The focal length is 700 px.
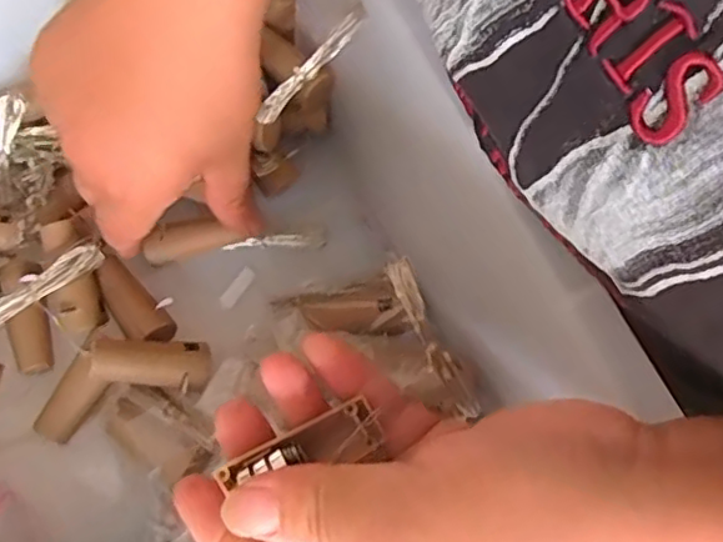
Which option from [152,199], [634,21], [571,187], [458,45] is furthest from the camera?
[152,199]

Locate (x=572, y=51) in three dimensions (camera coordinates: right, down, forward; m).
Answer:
(0.053, -0.055, 0.178)

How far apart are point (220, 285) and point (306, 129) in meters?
0.093

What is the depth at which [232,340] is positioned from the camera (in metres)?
0.323

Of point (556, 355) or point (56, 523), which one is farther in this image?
point (56, 523)

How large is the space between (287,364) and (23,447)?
0.545ft

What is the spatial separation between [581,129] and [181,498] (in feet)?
0.513

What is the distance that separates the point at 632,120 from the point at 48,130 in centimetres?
27.9

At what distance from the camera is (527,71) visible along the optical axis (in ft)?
0.629

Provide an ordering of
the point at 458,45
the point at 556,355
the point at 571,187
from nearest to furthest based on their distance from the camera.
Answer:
the point at 571,187
the point at 458,45
the point at 556,355

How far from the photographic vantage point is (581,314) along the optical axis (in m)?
0.224

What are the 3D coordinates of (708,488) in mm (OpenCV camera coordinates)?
(78, 49, 162)

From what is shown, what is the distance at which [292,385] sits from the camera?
0.210m

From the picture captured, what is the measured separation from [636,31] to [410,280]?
0.331 feet

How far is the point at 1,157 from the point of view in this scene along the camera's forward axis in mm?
320

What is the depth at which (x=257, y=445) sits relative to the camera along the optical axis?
0.209 m

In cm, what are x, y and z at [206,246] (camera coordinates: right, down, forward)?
(-7.4, -1.2, 33.2)

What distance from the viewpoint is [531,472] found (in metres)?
0.162

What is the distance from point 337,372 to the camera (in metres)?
0.214

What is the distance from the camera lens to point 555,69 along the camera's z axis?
0.601 feet

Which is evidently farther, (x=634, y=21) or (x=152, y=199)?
(x=152, y=199)

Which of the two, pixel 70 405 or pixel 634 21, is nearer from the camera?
pixel 634 21

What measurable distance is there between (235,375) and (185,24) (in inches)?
5.69
